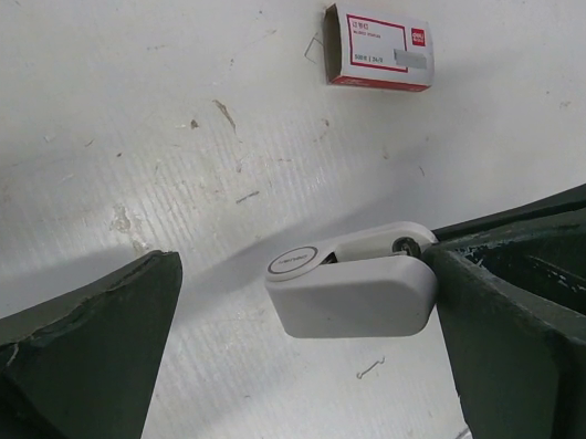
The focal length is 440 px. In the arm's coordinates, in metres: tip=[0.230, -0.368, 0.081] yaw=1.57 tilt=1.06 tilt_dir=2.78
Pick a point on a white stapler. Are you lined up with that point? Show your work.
White stapler: at (352, 292)
Going straight down, the gripper lands at: (232, 255)
Offset right in the picture ≈ 0.012 m
Offset up in the picture ≈ -0.010 m
Picture right, in the arm's axes = (cos(yaw), sin(yaw)) = (cos(1.57), sin(1.57)) = (0.001, 1.000)
Picture up, in the arm's axes = (-sin(yaw), cos(yaw)) = (-1.000, 0.001)
Move = offset right × picture right + offset up × picture up = 0.012 × (0.001, 1.000) + (-0.010) × (-1.000, 0.001) = (0.010, 0.012) m
Goal = tip + move = (0.230, -0.368) + (0.010, 0.012) = (0.240, -0.356) m
Length of the move = √(0.010² + 0.012²) = 0.016 m
Lined up (within 0.02 m)? 0.016 < 0.02, so yes
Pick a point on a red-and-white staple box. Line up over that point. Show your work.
Red-and-white staple box: at (379, 49)
Going straight down, the gripper lands at: (232, 255)
Offset right in the picture ≈ 0.075 m
Offset up in the picture ≈ 0.111 m
Picture right, in the arm's axes = (cos(yaw), sin(yaw)) = (cos(1.57), sin(1.57)) = (0.001, 1.000)
Picture up, in the arm's axes = (-sin(yaw), cos(yaw)) = (-1.000, 0.001)
Move = offset right × picture right + offset up × picture up = 0.075 × (0.001, 1.000) + 0.111 × (-1.000, 0.001) = (-0.111, 0.075) m
Goal = tip + move = (0.230, -0.368) + (-0.111, 0.075) = (0.119, -0.293) m
Length of the move = √((-0.111)² + 0.075²) = 0.134 m
Lined up before moving (within 0.02 m)? 0.134 ≥ 0.02, so no
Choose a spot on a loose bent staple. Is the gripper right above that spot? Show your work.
Loose bent staple: at (369, 367)
Going straight down, the gripper lands at: (232, 255)
Offset right in the picture ≈ 0.084 m
Offset up in the picture ≈ -0.063 m
Picture right, in the arm's axes = (cos(yaw), sin(yaw)) = (cos(1.57), sin(1.57)) = (0.001, 1.000)
Picture up, in the arm's axes = (-sin(yaw), cos(yaw)) = (-1.000, 0.001)
Move = offset right × picture right + offset up × picture up = 0.084 × (0.001, 1.000) + (-0.063) × (-1.000, 0.001) = (0.063, 0.084) m
Goal = tip + move = (0.230, -0.368) + (0.063, 0.084) = (0.293, -0.284) m
Length of the move = √(0.063² + 0.084²) = 0.105 m
Lined up (within 0.02 m)? 0.105 ≥ 0.02, so no
